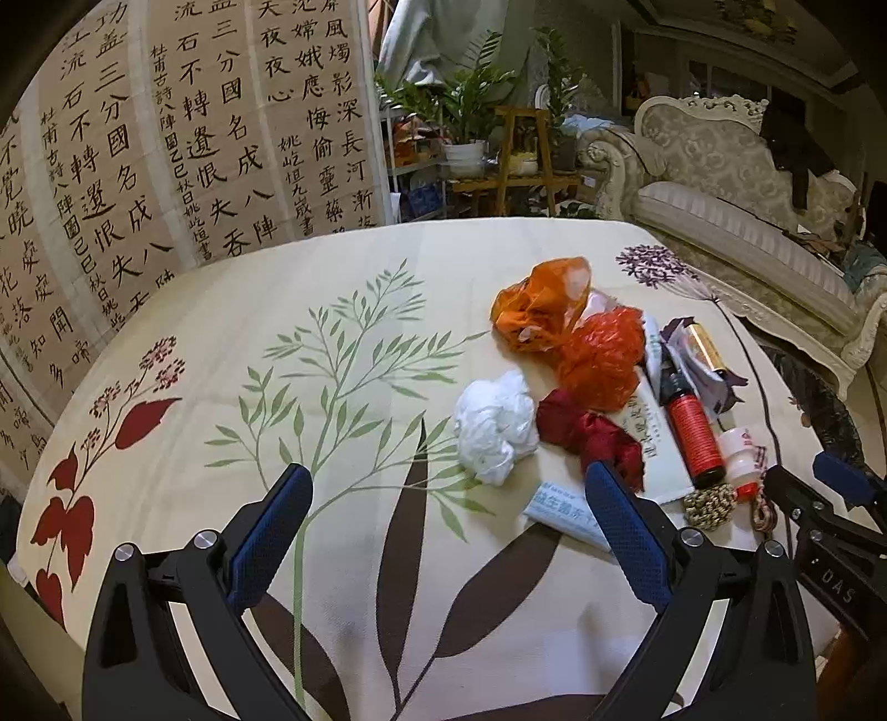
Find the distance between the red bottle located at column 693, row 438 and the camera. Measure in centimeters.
14.6 centimeters

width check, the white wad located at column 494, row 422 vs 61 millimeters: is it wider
No

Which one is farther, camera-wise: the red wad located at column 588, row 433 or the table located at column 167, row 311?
The table

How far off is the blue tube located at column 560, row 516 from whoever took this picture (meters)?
0.137 meters

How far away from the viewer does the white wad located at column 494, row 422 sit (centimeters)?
14.6 centimeters

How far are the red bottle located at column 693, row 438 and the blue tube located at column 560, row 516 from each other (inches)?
3.5 inches

